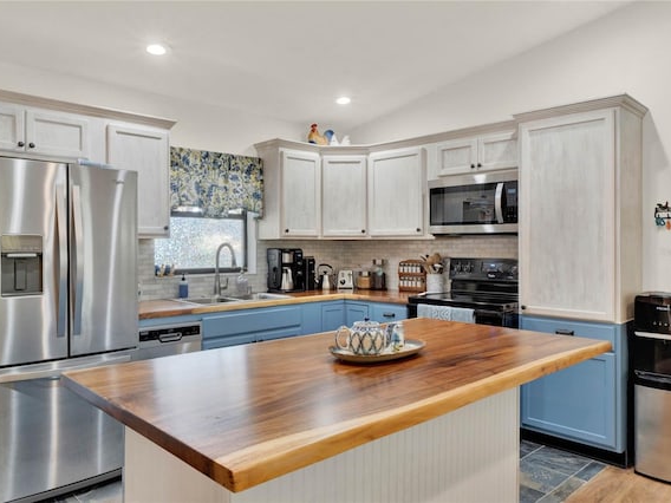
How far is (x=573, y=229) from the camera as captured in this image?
3.28 meters

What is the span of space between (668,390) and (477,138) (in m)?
2.08

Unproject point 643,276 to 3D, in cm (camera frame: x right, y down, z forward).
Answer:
(203, 17, 343)

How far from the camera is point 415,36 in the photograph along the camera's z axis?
3588mm

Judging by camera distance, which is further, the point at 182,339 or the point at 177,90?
the point at 177,90

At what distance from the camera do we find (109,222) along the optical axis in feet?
9.45

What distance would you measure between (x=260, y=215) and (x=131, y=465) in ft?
10.1

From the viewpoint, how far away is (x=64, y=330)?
2.70 m

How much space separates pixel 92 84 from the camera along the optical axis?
359 centimetres

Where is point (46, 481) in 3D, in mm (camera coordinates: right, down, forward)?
(-1493, 1187, 2618)

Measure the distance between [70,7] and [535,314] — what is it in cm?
337

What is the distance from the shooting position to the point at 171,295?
4.01m

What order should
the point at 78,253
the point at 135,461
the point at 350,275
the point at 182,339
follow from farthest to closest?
the point at 350,275, the point at 182,339, the point at 78,253, the point at 135,461

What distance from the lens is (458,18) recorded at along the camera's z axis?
3405 mm

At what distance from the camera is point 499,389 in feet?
5.02

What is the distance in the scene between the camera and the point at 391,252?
16.2ft

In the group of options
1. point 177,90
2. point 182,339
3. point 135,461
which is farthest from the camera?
point 177,90

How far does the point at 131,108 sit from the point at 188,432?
10.9 feet

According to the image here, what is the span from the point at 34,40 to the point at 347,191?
2621 mm

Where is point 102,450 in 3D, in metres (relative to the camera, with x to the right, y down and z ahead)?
(-1.30, 1.11, 2.83)

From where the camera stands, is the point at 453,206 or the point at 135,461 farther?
the point at 453,206

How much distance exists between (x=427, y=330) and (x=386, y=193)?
2.35 metres

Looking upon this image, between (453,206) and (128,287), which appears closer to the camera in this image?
(128,287)
